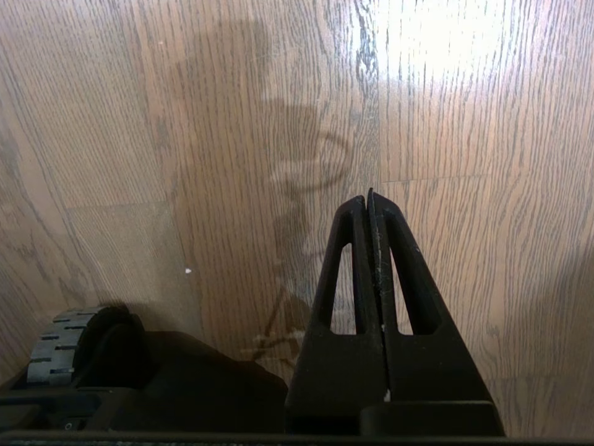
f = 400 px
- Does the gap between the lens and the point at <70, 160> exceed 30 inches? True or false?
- False.
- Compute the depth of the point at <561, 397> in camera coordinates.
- About 21.7 inches.
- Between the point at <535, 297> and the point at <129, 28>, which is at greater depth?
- The point at <535, 297>.
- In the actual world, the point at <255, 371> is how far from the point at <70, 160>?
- About 13.9 inches.
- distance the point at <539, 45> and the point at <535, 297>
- About 11.9 inches.
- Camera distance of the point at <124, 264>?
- About 20.5 inches.
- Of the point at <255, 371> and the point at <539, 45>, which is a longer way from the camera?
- The point at <255, 371>.
